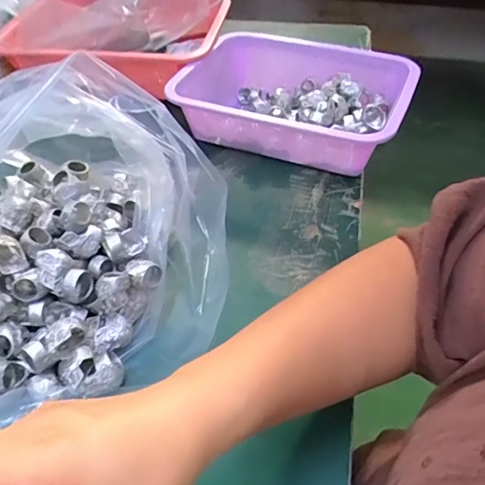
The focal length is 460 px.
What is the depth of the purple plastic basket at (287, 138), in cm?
57.8
